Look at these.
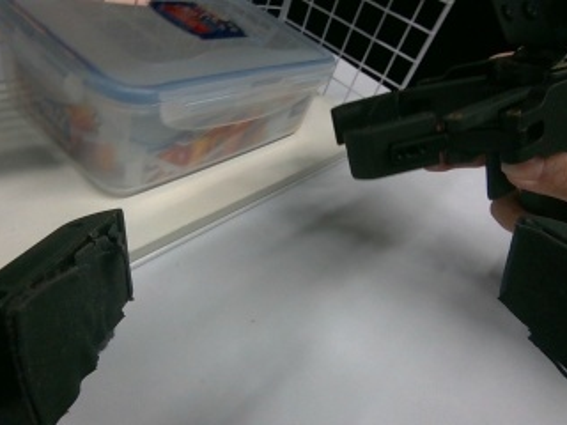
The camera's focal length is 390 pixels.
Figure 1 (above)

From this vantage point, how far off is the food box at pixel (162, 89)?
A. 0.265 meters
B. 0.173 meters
B
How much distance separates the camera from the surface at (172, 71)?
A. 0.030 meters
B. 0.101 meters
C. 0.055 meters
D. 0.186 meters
D
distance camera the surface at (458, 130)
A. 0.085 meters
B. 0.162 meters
B
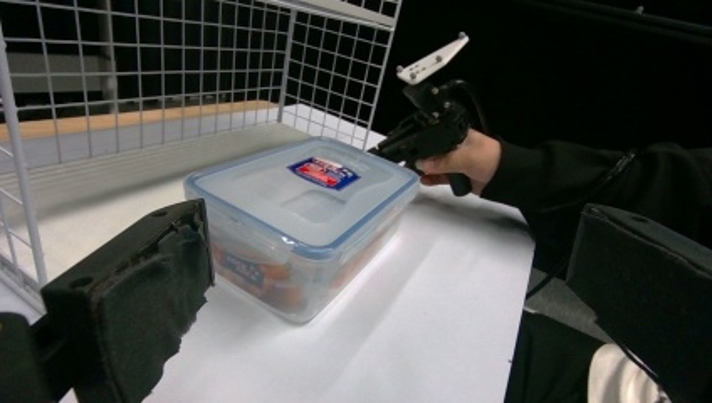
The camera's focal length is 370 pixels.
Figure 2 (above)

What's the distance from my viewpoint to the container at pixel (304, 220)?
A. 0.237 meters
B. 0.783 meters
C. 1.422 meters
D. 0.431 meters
A
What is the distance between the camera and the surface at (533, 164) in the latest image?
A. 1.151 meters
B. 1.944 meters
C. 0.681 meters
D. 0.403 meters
D
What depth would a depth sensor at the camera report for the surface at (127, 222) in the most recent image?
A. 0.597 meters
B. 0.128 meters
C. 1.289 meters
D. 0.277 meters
D
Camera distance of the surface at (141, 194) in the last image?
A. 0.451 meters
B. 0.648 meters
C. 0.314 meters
C
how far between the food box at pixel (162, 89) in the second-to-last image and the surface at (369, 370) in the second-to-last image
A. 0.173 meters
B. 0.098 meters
A
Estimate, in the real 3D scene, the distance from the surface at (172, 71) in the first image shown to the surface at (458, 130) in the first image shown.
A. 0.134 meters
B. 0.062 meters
A
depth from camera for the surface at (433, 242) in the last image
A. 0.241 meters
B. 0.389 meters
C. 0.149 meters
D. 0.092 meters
B
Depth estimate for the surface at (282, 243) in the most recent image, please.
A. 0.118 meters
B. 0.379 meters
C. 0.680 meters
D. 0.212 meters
D
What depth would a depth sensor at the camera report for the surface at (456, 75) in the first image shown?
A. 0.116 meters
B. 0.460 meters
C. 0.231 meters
C
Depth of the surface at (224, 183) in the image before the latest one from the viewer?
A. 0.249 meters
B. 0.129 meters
A
